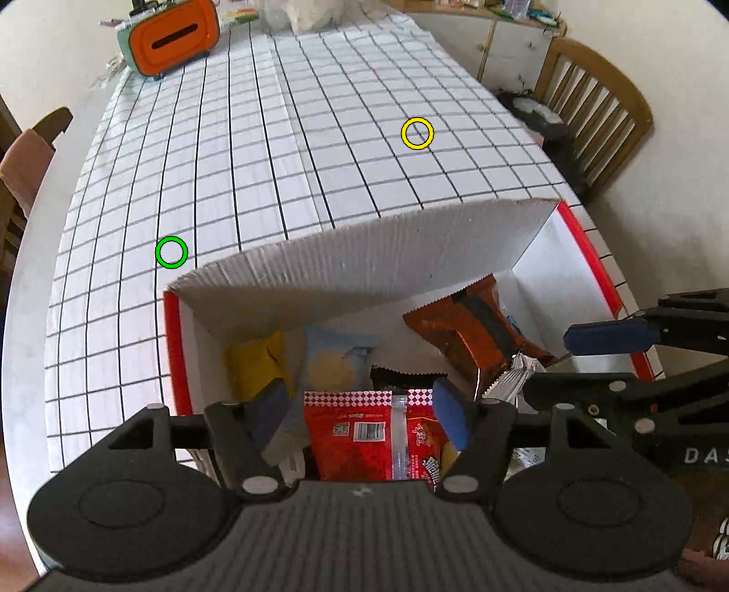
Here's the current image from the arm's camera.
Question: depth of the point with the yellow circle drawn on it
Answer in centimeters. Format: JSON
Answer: {"answer_cm": 39.4}

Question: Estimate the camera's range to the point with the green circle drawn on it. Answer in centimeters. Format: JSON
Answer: {"answer_cm": 31.2}

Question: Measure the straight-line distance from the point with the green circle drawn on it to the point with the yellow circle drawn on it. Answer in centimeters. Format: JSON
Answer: {"answer_cm": 32.5}

